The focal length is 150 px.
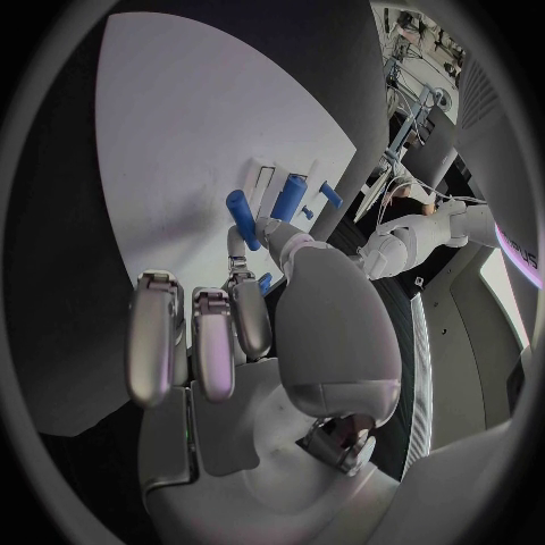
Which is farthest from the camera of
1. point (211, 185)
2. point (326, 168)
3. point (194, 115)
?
point (326, 168)

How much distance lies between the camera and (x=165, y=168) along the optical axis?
7.7 centimetres

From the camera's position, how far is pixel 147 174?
7.0cm

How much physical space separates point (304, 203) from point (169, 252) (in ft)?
0.71

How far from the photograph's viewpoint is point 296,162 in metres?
0.17

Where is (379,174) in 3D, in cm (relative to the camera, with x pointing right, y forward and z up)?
(120.0, 126.5, 83.9)

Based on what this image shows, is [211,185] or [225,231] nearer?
[211,185]

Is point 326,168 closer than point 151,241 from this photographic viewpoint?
No

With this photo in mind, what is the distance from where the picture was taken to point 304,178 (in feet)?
0.56

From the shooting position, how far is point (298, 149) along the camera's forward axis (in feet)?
0.51

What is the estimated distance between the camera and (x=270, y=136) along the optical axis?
0.394ft

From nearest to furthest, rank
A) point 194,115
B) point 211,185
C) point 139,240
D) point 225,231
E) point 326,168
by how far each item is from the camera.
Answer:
point 194,115 < point 139,240 < point 211,185 < point 225,231 < point 326,168

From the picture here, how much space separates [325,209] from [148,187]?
40.1 centimetres

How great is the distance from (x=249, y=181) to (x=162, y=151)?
81 mm

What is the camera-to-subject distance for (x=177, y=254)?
13.2cm

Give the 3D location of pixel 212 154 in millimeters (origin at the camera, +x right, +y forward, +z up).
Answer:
(-41, 96, 69)

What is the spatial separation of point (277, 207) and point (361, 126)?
0.25 metres

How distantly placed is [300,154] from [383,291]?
223.7cm

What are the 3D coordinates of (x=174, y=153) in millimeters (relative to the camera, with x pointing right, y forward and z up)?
(-59, 75, 60)

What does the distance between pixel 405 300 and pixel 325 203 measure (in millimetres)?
2878

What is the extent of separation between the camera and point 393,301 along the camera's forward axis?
1773 mm

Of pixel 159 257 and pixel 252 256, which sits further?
pixel 252 256

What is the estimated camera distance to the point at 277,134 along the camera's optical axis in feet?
0.40
